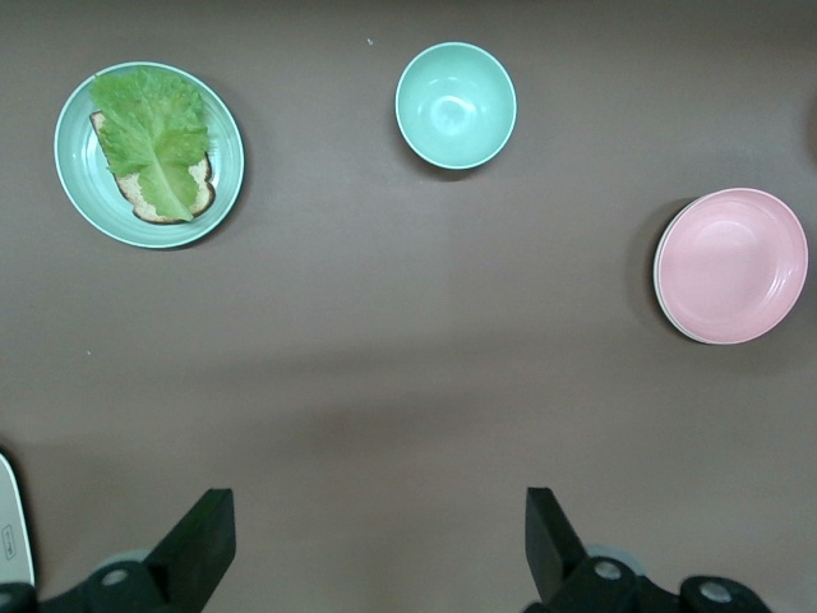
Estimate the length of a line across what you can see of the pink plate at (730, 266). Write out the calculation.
Physical size ≈ 19.7 cm
Edges: (730, 189), (730, 344)
Size in the image = 344 − 189 = 155 px
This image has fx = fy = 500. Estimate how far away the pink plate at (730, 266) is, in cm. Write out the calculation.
Distance = focal length × physical size ÷ size in the image = 500 × 19.7 ÷ 155 = 63.5 cm
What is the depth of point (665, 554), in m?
0.692
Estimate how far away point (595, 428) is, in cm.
65.8
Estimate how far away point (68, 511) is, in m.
0.608
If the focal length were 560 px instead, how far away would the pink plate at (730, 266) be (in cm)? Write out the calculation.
Distance = focal length × physical size ÷ size in the image = 560 × 19.7 ÷ 155 = 71.2 cm
